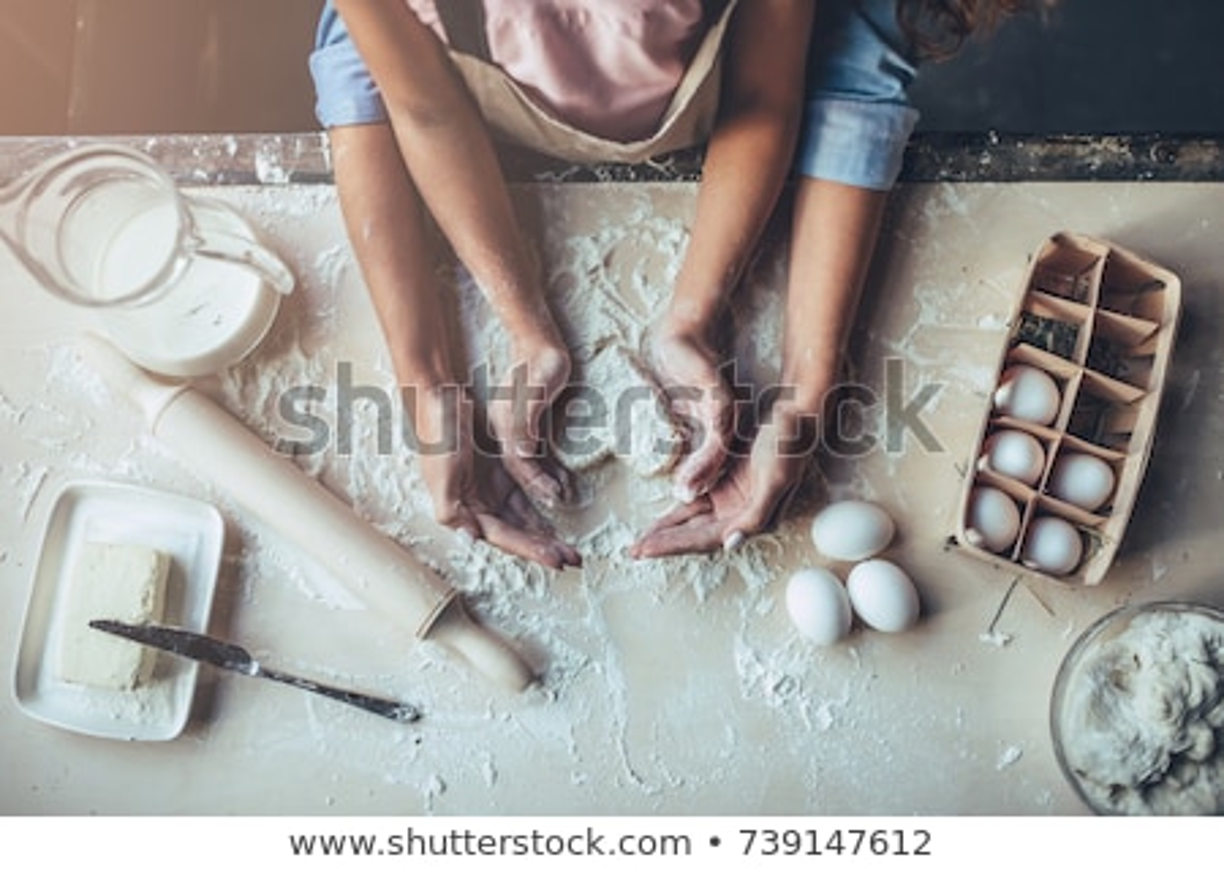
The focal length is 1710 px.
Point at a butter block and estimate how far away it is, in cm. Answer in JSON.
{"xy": [110, 600], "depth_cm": 115.8}
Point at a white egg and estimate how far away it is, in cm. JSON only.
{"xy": [852, 529], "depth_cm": 115.1}
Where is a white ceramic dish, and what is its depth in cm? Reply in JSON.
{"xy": [183, 608], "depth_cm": 116.9}
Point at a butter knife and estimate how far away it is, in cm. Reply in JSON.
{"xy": [248, 665], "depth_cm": 116.0}
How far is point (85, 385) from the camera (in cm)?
120.2
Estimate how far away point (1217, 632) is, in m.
1.132
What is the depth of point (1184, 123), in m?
1.197
